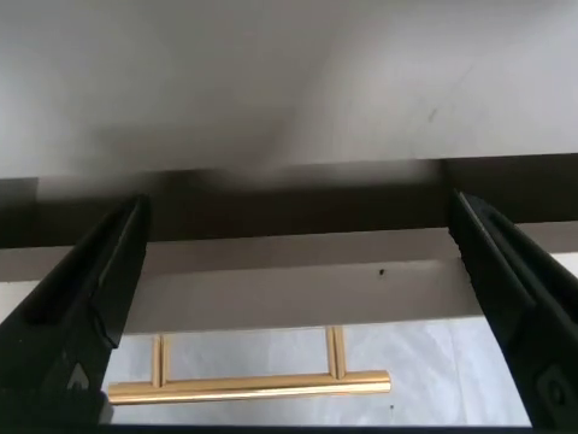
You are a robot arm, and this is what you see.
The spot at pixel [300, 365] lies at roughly 23.4 in from the camera.
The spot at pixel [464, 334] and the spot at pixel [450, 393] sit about 3.5 in from each other.
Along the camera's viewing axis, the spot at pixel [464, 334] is 24.0 in out.
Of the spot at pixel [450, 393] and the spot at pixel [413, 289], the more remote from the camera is the spot at pixel [450, 393].
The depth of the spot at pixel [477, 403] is 23.3 in.
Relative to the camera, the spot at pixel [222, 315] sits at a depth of 4.7 in.
